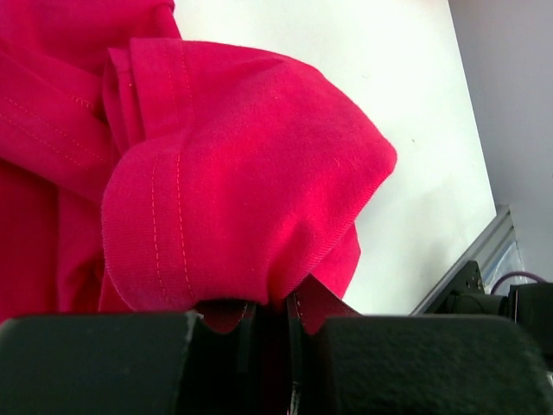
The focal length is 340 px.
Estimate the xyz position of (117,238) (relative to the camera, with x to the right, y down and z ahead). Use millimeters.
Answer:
(-41, 6, 86)

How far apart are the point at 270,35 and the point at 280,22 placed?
0.020 m

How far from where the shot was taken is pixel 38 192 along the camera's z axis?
150 millimetres

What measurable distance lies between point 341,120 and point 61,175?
11.9 cm

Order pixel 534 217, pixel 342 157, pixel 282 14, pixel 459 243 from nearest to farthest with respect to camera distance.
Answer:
pixel 342 157 → pixel 282 14 → pixel 459 243 → pixel 534 217

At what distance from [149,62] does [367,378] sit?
145mm

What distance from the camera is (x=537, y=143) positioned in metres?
0.566

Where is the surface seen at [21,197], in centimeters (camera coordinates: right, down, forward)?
(-11.3, -0.7, 14.7)

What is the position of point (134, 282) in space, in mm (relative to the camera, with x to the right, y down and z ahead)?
(-37, 18, 85)

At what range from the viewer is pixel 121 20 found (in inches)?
6.27

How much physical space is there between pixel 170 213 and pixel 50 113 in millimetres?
96

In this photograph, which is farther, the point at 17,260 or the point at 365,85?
the point at 365,85

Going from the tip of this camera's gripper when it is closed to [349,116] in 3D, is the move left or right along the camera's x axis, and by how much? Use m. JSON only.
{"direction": "right", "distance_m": 0.027}

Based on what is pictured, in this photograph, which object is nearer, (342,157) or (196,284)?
(196,284)

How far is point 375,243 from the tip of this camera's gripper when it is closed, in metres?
0.227

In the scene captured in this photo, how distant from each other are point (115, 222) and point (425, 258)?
400mm

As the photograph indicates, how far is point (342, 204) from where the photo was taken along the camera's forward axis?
0.102 metres

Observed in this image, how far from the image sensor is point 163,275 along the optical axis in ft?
0.273

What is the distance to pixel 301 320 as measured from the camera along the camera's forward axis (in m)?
0.072

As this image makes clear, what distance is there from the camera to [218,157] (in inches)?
3.86

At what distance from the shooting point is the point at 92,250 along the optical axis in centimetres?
14.7

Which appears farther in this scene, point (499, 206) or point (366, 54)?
point (499, 206)

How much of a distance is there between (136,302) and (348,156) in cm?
7.4

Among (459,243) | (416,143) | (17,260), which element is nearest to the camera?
(17,260)

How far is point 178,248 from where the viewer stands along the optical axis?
0.084 m

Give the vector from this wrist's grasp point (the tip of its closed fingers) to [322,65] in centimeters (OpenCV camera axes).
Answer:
(4.4, -15.9, 17.5)

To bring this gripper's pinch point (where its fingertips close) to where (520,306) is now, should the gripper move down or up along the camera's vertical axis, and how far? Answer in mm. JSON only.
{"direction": "down", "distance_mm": 80}
